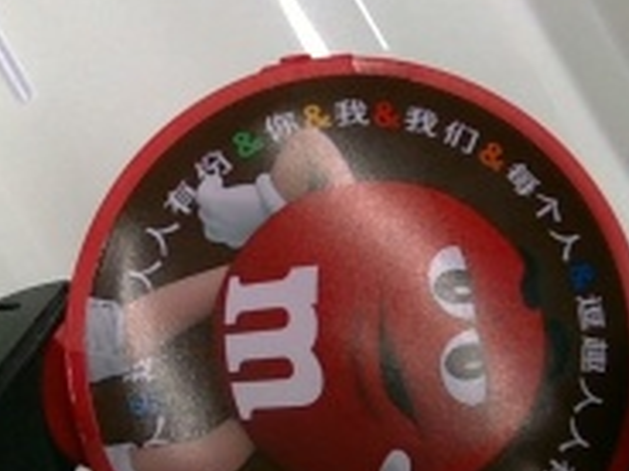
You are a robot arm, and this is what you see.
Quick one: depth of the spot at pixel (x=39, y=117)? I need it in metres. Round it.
0.17 m

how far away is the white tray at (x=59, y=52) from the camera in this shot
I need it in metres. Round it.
0.17 m

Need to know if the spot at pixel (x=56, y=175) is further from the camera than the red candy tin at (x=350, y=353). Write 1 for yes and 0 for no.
1

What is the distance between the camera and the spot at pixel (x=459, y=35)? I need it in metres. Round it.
0.19 m

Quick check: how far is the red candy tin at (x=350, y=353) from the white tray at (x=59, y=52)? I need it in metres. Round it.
0.12 m

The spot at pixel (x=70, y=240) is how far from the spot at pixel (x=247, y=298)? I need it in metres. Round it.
0.10 m

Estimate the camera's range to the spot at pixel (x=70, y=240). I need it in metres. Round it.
0.17 m

